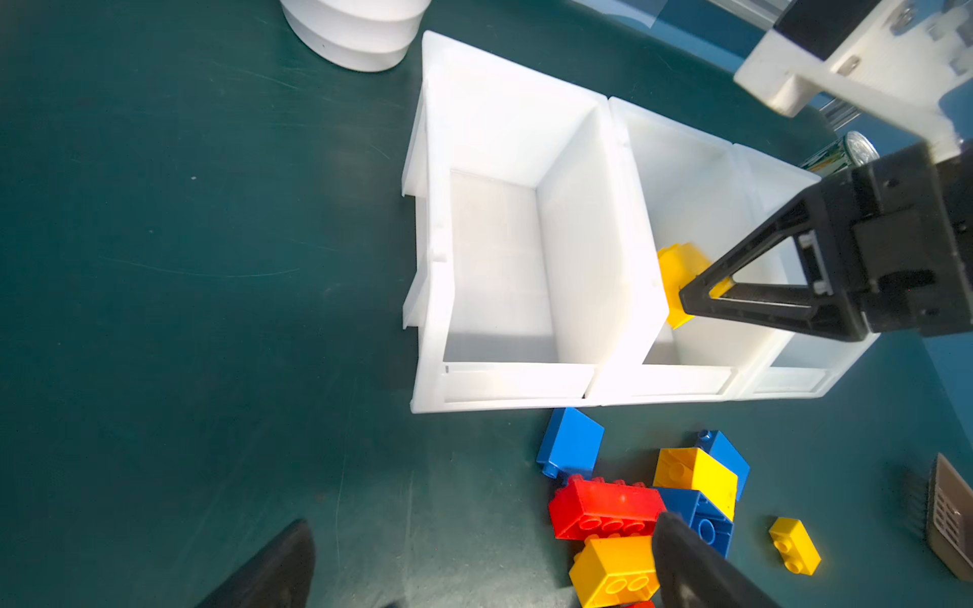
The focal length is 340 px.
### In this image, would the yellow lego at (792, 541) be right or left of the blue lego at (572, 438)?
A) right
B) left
A

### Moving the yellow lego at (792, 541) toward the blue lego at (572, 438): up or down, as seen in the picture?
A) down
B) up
B

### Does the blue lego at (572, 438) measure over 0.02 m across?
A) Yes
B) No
A

